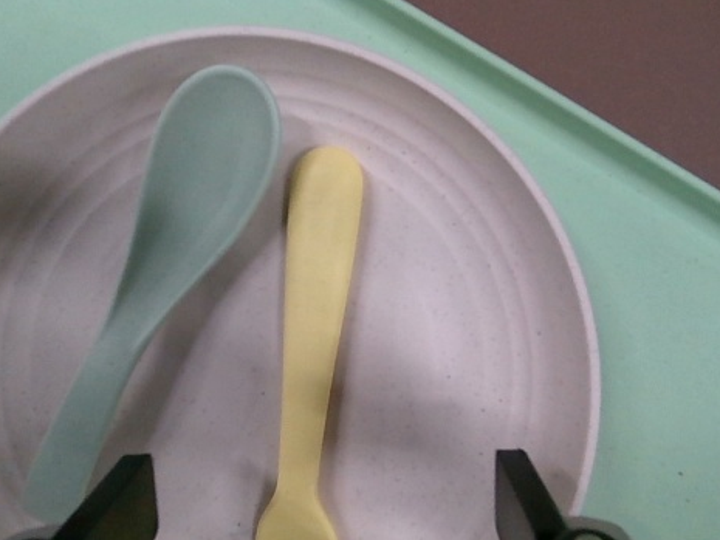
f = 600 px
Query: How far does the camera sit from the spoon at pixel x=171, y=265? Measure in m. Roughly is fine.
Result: Close to 0.18 m.
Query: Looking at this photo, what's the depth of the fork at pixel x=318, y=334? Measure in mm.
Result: 182 mm from the camera.
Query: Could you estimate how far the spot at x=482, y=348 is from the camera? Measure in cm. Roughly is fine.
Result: I'd say 19 cm.
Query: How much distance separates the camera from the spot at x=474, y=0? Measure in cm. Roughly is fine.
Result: That's 19 cm.
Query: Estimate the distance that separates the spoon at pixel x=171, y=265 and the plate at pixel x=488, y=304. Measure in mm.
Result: It's about 96 mm.
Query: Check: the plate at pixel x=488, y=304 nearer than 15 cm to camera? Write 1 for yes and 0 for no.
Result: 0
